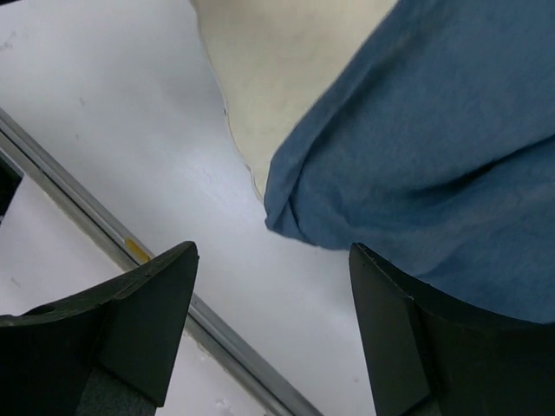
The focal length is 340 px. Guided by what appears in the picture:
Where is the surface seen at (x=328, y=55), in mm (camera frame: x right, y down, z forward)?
(26, -91, 205)

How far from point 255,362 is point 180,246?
0.289m

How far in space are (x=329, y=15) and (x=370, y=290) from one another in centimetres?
17.0

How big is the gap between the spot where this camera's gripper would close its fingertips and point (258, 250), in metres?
0.205

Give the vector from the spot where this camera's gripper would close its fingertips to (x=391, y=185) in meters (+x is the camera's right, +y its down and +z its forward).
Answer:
(0.068, -0.031, 0.051)

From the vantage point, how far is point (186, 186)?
36.2 cm

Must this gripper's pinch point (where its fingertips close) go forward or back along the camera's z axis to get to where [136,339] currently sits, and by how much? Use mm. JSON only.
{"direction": "back", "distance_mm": 58}

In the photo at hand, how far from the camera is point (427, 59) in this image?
182 millimetres

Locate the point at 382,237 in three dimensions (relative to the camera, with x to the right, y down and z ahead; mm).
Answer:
(59, 19, 205)

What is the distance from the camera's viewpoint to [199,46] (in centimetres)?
32.8

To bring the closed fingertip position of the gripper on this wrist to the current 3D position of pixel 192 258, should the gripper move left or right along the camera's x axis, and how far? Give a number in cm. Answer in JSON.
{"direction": "left", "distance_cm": 3.4}

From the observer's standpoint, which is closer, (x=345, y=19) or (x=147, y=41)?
(x=345, y=19)

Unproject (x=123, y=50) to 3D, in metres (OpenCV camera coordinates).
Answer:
(-0.169, -0.162, 0.352)

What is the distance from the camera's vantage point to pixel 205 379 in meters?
0.396

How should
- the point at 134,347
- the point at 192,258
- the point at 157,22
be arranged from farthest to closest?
the point at 157,22, the point at 192,258, the point at 134,347

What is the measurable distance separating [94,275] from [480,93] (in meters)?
0.439

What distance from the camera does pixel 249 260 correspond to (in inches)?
14.04

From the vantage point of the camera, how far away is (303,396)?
370 mm

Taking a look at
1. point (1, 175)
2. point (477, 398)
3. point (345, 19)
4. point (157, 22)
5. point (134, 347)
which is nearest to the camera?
point (477, 398)

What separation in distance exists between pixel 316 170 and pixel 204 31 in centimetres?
12.8

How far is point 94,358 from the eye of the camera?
0.233 feet

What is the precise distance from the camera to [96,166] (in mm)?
391

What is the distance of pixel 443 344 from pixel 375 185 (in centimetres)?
14.7

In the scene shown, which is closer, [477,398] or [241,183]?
[477,398]

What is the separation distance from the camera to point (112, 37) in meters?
0.353

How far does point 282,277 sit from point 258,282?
0.027 meters

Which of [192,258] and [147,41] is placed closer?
[192,258]
